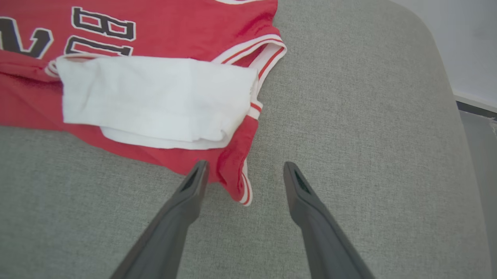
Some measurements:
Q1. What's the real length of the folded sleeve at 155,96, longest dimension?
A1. 0.114 m

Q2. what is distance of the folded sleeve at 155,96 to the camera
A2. 0.122 m

